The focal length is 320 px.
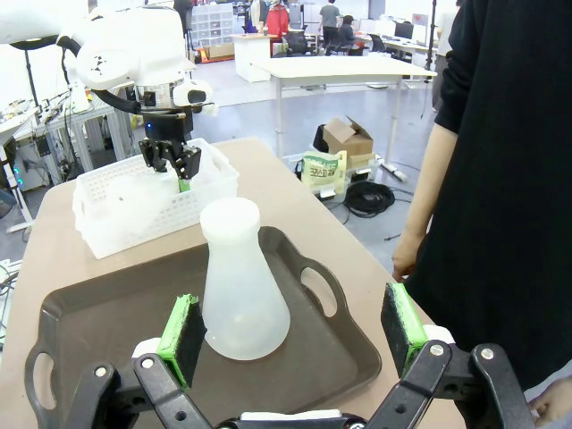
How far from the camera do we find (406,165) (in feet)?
8.665

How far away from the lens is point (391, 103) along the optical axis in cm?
423.8

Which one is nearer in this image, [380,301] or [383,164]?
[380,301]

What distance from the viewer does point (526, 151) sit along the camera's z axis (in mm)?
281

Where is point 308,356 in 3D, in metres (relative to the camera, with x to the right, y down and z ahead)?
(0.025, 0.150, 0.346)

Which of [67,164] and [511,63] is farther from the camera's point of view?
[67,164]

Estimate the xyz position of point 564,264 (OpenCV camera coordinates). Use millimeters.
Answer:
(303, 44, 257)

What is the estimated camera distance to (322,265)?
418 millimetres

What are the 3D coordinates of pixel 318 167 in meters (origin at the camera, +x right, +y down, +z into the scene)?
(0.193, -0.338, 1.937)

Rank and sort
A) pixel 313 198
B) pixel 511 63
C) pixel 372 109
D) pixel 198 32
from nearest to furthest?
1. pixel 511 63
2. pixel 313 198
3. pixel 372 109
4. pixel 198 32

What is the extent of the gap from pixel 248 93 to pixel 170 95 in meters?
4.344

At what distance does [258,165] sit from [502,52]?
1.797 ft

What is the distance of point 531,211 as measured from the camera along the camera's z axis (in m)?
0.290

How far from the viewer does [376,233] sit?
6.275 ft

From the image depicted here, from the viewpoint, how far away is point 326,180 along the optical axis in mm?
1996

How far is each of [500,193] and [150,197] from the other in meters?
0.517

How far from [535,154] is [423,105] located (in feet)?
14.873

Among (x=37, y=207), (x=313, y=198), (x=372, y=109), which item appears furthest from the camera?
(x=372, y=109)

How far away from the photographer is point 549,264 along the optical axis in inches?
10.87

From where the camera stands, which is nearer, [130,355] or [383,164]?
[130,355]

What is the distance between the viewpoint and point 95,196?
59.0cm

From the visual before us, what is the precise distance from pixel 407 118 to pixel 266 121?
1722 millimetres

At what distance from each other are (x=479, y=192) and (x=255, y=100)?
4.172 meters
